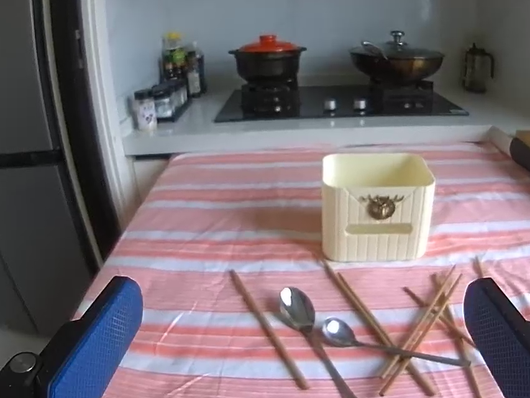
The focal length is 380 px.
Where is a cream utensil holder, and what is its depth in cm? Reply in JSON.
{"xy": [374, 195], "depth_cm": 51.8}
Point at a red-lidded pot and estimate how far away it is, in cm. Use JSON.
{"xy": [265, 61], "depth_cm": 114.9}
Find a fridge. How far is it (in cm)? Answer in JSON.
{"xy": [26, 187], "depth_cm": 95.6}
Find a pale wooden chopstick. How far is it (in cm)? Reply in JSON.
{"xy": [250, 302], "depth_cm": 48.8}
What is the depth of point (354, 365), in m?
0.387
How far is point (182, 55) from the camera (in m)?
1.324
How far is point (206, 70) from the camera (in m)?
1.479
